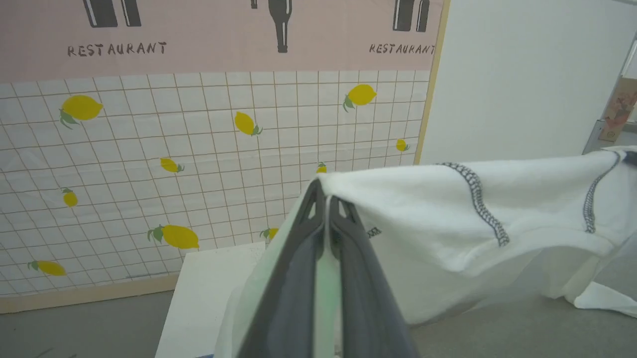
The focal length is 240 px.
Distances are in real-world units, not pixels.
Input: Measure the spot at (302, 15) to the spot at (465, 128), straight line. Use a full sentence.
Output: A string stretched from the spot at (302, 15) to the spot at (465, 128) would measure 532 mm.
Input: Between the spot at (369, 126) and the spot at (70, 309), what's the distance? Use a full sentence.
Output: Between the spot at (369, 126) and the spot at (70, 309), the distance is 1015 mm.
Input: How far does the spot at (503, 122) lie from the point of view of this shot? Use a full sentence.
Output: The camera is separated from the spot at (503, 122) by 709 mm.
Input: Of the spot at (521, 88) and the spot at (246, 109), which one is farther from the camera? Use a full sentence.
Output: Of the pair the spot at (246, 109) and the spot at (521, 88), the one farther out is the spot at (521, 88).
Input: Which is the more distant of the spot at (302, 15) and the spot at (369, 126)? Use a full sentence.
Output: Between the spot at (302, 15) and the spot at (369, 126), the object deeper in the scene is the spot at (369, 126).
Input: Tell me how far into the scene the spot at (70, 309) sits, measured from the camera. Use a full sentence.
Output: The camera is separated from the spot at (70, 309) by 675 mm.
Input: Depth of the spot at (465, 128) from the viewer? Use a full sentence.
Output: The image puts the spot at (465, 128) at a depth of 689 mm.
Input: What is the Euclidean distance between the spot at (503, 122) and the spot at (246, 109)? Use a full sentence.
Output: The real-world distance between the spot at (503, 122) and the spot at (246, 109) is approximately 733 mm.
